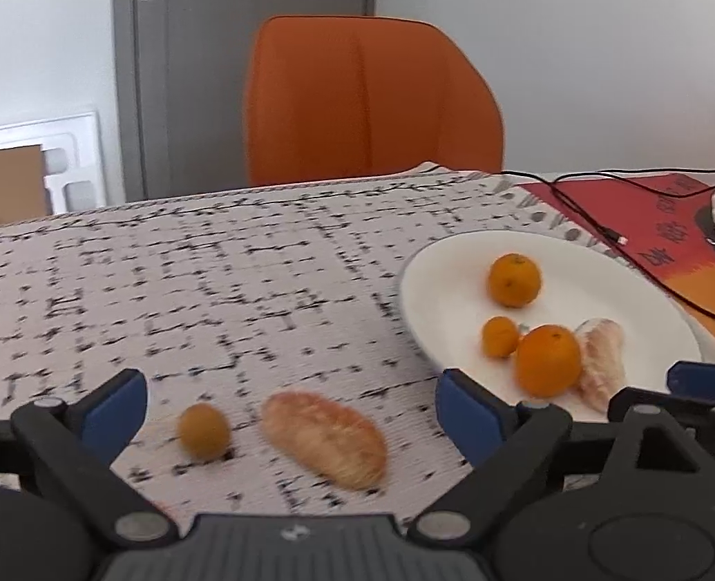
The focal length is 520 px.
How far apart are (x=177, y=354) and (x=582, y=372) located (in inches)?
9.27

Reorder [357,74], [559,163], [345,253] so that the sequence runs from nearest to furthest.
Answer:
[345,253] < [357,74] < [559,163]

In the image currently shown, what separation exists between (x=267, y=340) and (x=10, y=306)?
0.186m

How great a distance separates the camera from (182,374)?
26.9 centimetres

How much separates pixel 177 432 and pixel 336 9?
5.509 feet

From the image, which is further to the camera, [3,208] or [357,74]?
[3,208]

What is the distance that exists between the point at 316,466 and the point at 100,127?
154.3 centimetres

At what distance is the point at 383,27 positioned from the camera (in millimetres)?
801

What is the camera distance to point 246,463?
0.767 feet

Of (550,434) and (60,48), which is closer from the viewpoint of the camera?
(550,434)

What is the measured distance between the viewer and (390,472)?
0.780 feet

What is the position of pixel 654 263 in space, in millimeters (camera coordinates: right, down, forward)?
(307, -22, 465)

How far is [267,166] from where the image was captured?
66.3cm

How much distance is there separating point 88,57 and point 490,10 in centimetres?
117.2

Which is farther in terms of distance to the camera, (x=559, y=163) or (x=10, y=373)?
(x=559, y=163)

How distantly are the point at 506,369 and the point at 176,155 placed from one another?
1527 millimetres

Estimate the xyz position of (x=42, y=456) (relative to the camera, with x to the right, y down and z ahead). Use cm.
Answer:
(-5.0, 2.8, 6.9)

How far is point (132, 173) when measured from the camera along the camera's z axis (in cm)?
154.5

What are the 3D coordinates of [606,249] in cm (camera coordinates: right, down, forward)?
(23.0, -3.3, 43.2)

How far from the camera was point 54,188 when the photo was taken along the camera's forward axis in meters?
1.417

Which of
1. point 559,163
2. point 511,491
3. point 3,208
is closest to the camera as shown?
point 511,491

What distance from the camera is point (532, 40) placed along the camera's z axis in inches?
41.78

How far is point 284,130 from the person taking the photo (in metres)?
0.669
